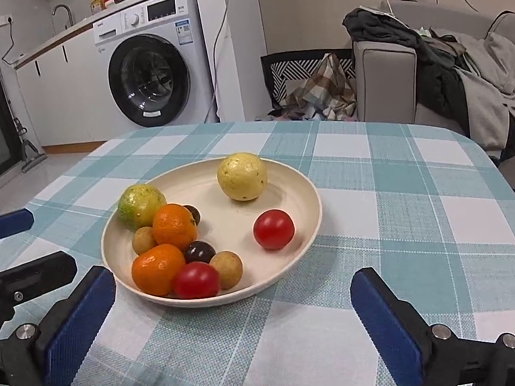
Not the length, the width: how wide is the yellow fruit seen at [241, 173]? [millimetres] 48 mm
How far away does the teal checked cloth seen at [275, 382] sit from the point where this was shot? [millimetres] 138 mm
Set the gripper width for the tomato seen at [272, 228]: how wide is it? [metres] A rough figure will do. 0.03 m
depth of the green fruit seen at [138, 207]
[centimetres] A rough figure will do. 24 cm
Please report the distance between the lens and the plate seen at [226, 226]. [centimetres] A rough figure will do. 26 cm
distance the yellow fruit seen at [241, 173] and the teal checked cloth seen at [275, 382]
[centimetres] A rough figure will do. 18 cm
